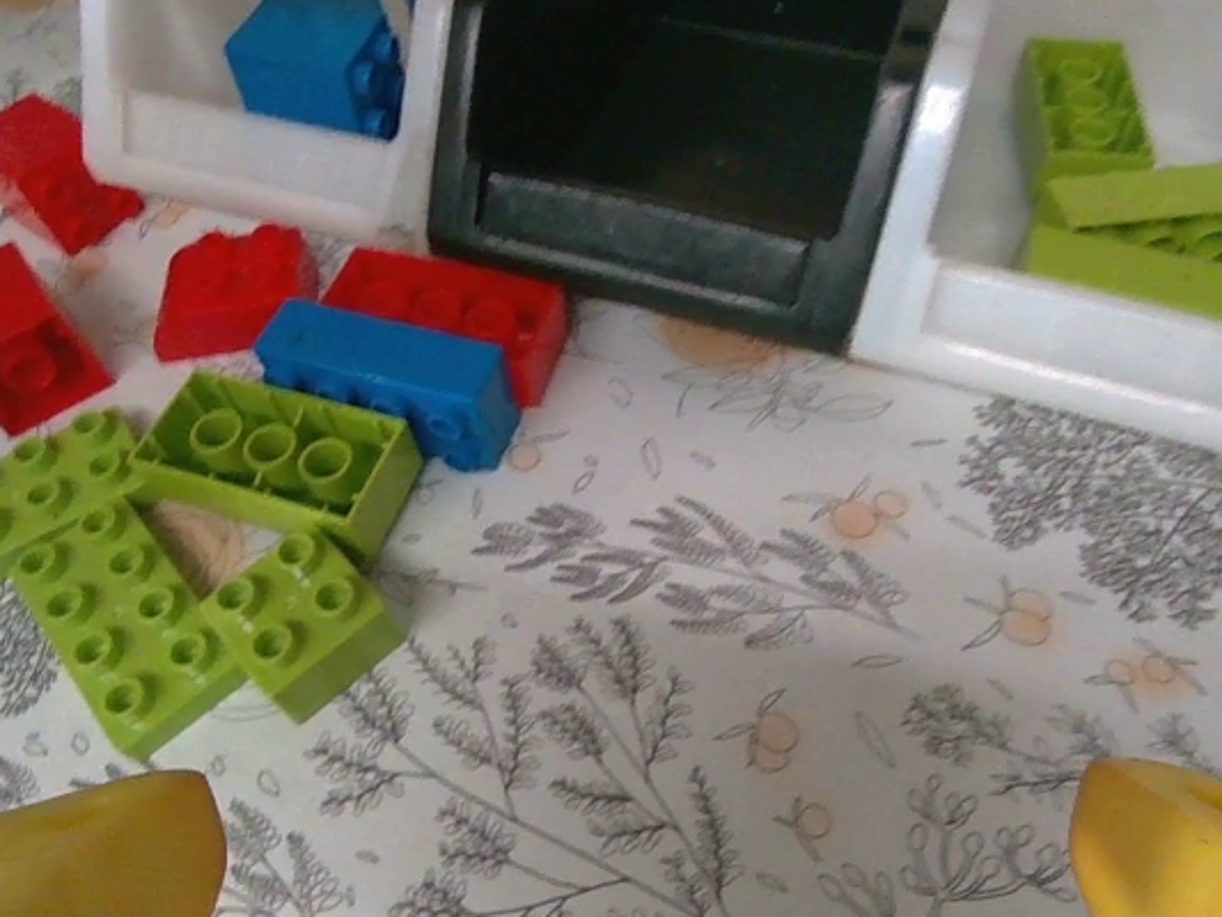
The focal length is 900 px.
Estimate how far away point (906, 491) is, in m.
0.236
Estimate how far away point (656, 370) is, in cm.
26.1
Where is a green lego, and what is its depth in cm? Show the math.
Position in the image: (306, 626)
Edge pixels: (256, 564), (351, 682)
Size in pixels = sqrt((351 - 256)^2 + (682 - 564)^2) = 151 px
True size: about 3.5 cm
Distance from the camera = focal length * true size / size in pixels = 900 * 3.5 / 151 = 20.9 cm
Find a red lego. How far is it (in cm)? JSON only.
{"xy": [21, 150], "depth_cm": 28.1}
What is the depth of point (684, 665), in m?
0.211
